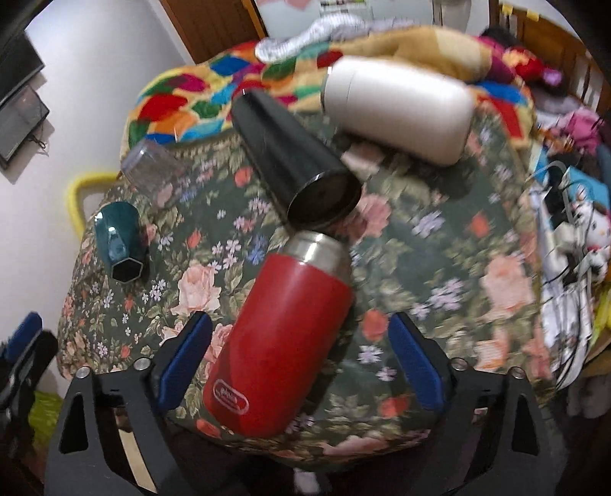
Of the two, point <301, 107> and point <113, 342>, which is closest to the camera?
point <113, 342>
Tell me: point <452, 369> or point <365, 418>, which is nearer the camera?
point <452, 369>
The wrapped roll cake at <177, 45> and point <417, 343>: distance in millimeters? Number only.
Not visible
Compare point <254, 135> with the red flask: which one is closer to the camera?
red flask
